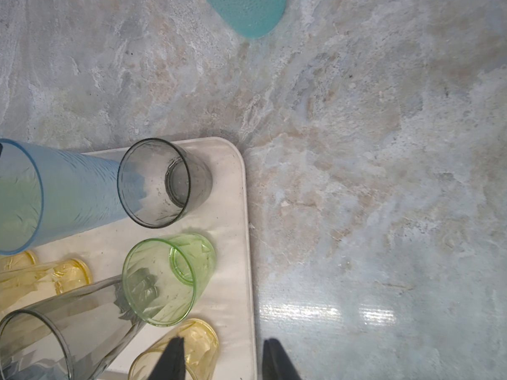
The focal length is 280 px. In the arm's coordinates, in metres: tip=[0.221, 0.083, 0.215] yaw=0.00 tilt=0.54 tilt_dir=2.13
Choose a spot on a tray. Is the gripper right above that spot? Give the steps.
Tray: pixel (224, 307)
Spot straight below the gripper: (290, 243)
Gap right in the picture ≈ -0.072 m
Gap up in the picture ≈ -0.071 m
Picture right, in the arm's axes = (cos(yaw), sin(yaw)) = (cos(0.00), sin(0.00)) = (1.000, 0.000)
Picture up, in the arm's axes = (-sin(yaw), cos(yaw)) = (0.000, 1.000)
Move = gap right × picture right + gap up × picture up = -0.072 × (1.000, 0.000) + (-0.071) × (0.000, 1.000) = (-0.072, -0.071) m
New position = tip + move = (0.221, 0.083) + (-0.072, -0.071) = (0.149, 0.012) m
Distance to move = √((-0.072)² + (-0.071)²) = 0.101 m
Lined up (within 0.02 m)? 0.101 ≥ 0.02, so no
